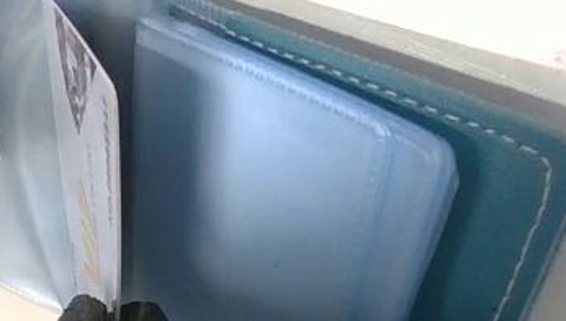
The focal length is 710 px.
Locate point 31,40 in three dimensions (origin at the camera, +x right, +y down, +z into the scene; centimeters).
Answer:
(-5.8, -2.8, 15.8)

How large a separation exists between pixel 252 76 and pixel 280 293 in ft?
0.124

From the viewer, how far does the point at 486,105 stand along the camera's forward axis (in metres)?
0.106

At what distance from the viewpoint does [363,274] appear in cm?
11.4

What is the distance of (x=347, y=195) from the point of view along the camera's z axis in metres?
0.112

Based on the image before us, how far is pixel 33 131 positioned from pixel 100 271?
0.155 ft

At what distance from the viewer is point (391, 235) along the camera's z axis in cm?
10.9

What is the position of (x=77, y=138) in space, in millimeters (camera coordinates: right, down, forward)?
(-43, -5, 144)

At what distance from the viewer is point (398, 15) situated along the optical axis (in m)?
0.113

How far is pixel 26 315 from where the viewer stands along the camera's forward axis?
23.0 centimetres

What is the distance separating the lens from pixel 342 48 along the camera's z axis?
12.0 centimetres

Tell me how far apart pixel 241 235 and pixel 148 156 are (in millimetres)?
26

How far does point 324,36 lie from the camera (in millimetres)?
121

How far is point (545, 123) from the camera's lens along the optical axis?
0.104 meters

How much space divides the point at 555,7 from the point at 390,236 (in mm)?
36

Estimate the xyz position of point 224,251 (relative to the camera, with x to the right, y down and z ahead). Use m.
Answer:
(-0.011, 0.017, 0.129)

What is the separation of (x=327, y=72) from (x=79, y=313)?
2.36 inches
